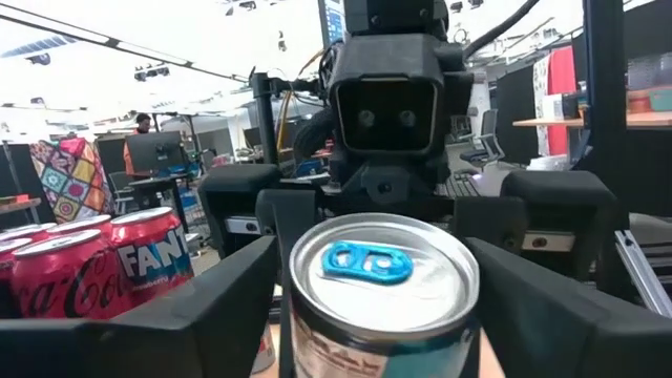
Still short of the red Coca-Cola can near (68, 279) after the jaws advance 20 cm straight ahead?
no
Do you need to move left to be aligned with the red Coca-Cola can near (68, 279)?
yes
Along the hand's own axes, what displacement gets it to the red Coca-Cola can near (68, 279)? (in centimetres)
Go 20.6 cm to the left, 8.7 cm down and 11.0 cm forward.
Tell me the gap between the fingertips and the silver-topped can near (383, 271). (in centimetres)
The gap is 1.8 cm.
